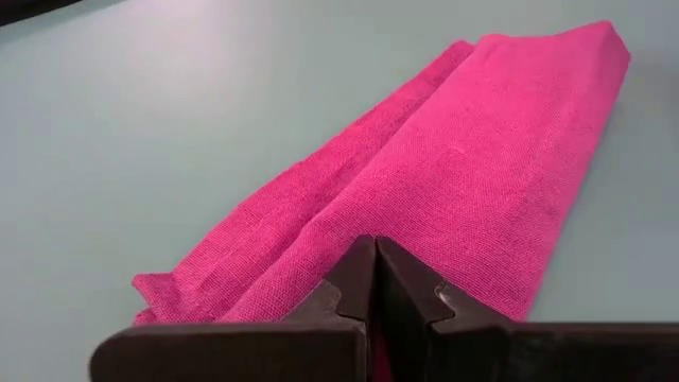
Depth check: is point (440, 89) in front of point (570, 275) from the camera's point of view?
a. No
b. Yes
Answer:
a. No
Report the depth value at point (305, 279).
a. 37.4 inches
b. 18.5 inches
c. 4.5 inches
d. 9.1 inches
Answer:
c. 4.5 inches
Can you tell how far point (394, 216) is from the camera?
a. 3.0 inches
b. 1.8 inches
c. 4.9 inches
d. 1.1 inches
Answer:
c. 4.9 inches
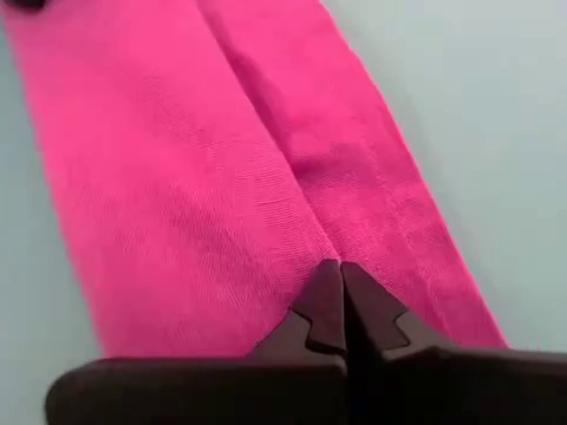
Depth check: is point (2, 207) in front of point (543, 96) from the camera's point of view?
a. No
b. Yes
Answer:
b. Yes
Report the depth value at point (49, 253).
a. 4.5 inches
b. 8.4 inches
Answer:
a. 4.5 inches
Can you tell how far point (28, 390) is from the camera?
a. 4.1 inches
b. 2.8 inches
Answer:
a. 4.1 inches
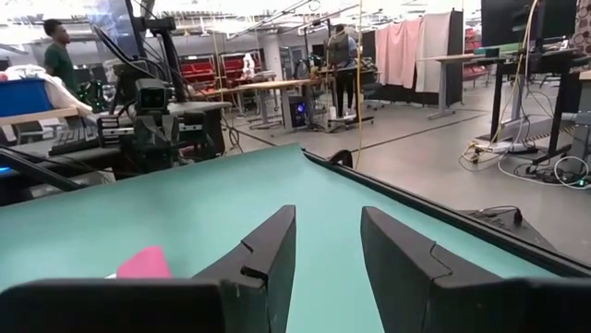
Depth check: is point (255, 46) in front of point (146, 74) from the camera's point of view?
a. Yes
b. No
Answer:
b. No
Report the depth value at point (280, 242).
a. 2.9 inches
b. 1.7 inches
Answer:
a. 2.9 inches
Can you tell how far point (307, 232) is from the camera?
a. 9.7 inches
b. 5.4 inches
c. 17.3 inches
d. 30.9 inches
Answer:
c. 17.3 inches
